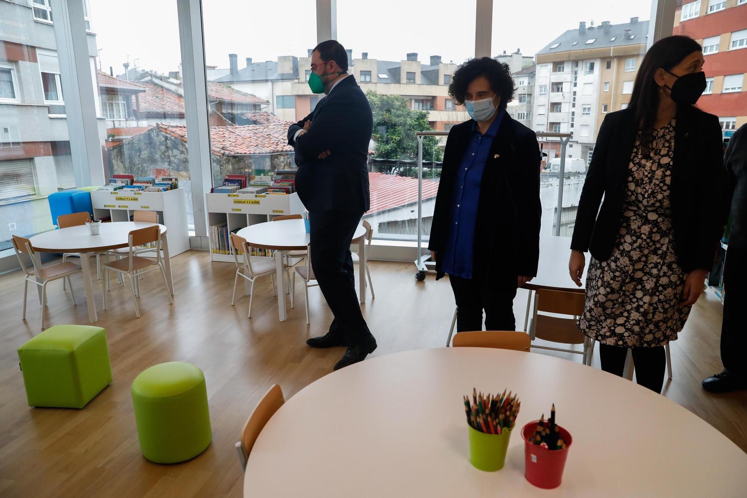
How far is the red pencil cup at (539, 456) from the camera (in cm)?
114.9
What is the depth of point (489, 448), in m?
1.204
